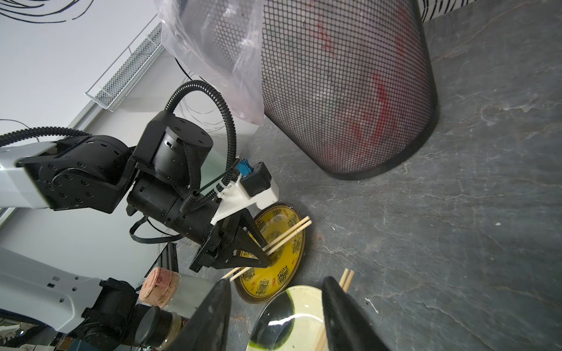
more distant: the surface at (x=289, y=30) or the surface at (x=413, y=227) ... the surface at (x=413, y=227)
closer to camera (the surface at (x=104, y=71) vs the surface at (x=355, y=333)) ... the surface at (x=355, y=333)
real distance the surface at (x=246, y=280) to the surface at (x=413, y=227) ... 24.4 centimetres
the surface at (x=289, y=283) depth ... 26.3 centimetres
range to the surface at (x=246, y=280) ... 31.3 centimetres
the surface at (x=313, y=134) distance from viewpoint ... 23.3 centimetres
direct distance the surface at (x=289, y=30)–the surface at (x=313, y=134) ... 10.6 centimetres
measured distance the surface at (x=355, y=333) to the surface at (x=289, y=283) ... 22.0 centimetres
